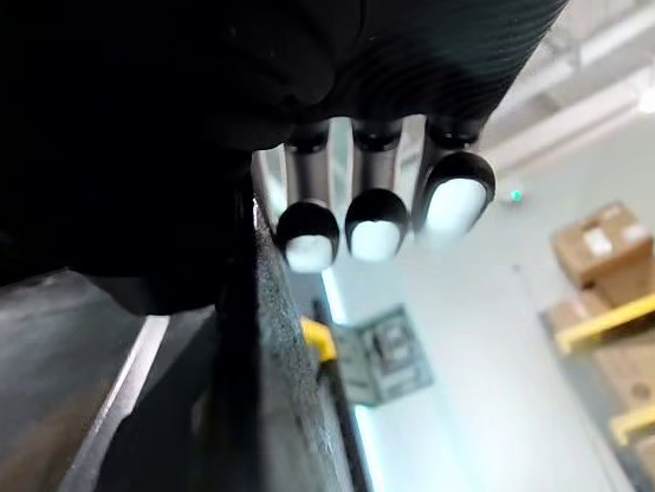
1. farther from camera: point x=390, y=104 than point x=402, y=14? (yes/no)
Yes.
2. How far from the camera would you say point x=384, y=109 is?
0.092 meters.
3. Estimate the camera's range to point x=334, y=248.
0.120 meters.
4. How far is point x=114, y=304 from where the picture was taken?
0.123 meters.
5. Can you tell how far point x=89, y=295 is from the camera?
0.134 meters.
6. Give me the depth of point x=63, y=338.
0.131 meters.
